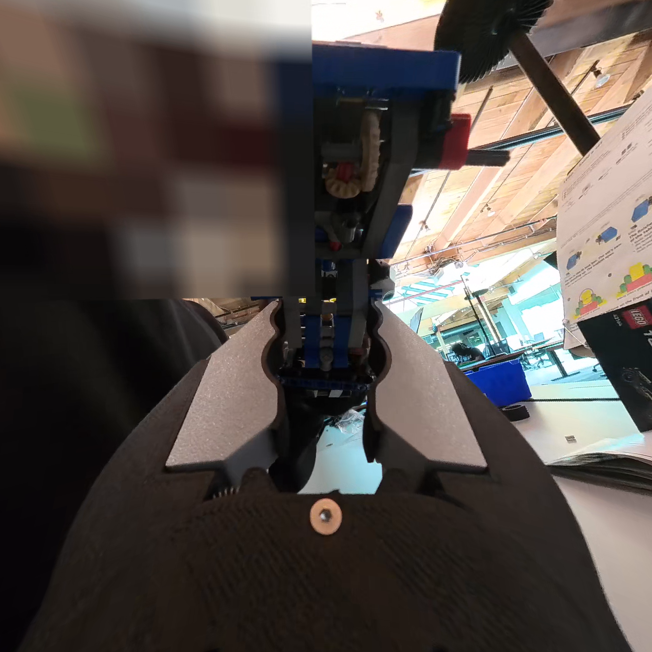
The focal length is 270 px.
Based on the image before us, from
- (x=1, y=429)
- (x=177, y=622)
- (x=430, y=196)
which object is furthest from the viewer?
(x=430, y=196)

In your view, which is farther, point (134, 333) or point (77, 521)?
point (134, 333)

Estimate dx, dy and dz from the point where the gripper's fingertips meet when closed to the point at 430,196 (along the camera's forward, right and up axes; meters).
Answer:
(3.906, 1.549, 1.913)

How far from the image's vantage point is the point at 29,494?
0.510 ft

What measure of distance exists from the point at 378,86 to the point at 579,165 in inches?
31.64

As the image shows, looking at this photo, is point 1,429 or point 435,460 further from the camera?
point 1,429

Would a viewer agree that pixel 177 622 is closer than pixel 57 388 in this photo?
Yes

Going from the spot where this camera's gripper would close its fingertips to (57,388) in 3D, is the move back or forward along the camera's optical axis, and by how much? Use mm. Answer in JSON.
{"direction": "forward", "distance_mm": 30}

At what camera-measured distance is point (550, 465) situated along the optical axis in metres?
0.293

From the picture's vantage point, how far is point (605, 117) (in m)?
3.058

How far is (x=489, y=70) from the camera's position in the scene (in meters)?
1.017

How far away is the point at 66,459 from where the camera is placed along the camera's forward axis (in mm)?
175

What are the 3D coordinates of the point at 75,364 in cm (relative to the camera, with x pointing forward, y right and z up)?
(19.5, -17.9, -2.8)

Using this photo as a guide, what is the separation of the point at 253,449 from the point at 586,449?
41.2cm

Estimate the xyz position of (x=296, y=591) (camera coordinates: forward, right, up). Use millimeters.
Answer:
(41, -4, -40)

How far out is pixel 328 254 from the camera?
10.7cm

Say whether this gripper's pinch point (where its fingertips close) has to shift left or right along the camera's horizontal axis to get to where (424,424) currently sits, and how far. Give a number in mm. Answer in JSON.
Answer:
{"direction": "right", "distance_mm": 25}

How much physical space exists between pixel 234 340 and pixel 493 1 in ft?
4.302

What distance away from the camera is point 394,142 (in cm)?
7.7

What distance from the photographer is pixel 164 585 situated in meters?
0.042

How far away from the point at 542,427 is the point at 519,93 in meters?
3.836

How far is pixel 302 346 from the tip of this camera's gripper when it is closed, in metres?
0.030

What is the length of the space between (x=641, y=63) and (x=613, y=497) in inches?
196.53

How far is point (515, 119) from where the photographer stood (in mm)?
3059

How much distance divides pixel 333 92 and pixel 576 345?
61.3 centimetres

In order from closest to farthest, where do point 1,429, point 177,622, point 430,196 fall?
point 177,622 → point 1,429 → point 430,196

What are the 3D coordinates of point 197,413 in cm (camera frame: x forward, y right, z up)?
(7.3, -3.4, -2.3)
